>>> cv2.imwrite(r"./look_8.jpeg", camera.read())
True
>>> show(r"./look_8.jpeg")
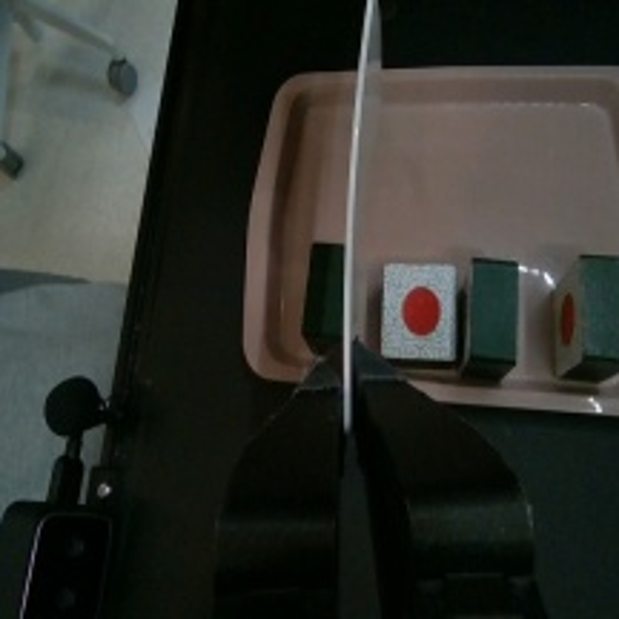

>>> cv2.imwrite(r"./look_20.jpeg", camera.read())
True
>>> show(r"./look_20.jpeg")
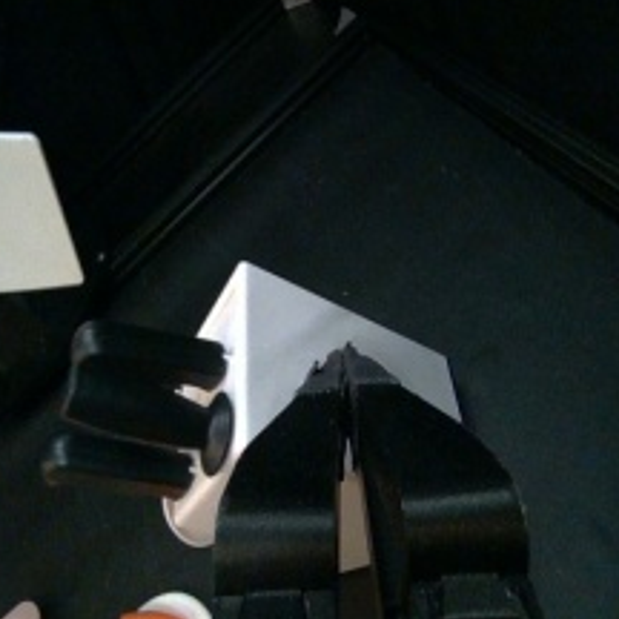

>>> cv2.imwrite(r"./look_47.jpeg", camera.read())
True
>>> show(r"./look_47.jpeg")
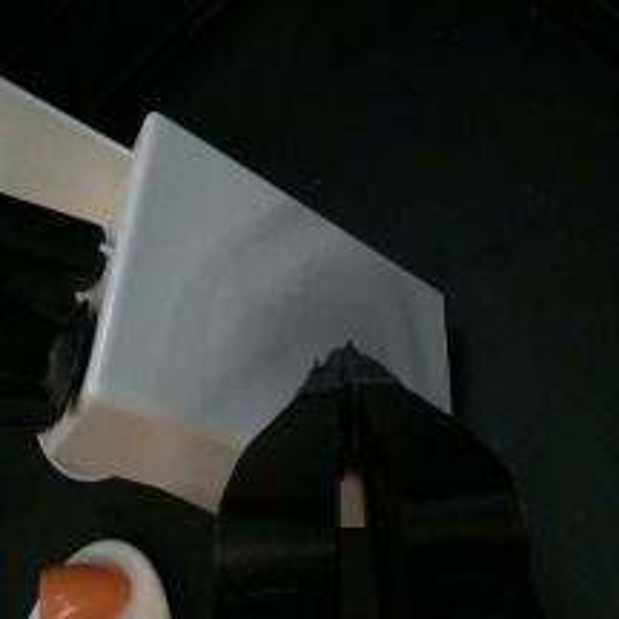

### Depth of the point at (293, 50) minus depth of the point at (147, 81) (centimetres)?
-6

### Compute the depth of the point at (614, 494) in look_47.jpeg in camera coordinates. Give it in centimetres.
18

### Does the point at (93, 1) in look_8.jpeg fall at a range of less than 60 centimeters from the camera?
nope

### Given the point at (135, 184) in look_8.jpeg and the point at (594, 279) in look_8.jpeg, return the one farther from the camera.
point at (135, 184) in look_8.jpeg

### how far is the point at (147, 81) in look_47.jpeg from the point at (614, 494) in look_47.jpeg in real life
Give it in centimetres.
43

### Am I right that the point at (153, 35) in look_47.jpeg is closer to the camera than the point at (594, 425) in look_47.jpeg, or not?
nope

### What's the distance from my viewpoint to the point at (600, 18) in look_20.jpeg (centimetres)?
26

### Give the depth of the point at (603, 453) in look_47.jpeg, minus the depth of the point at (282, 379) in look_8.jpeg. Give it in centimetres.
-9

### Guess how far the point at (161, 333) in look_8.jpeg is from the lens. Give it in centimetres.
30

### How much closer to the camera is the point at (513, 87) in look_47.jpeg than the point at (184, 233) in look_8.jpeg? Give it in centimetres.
5

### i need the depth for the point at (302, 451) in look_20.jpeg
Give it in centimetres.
9

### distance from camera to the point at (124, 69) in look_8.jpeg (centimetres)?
132

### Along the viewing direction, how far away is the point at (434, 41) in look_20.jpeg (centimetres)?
42

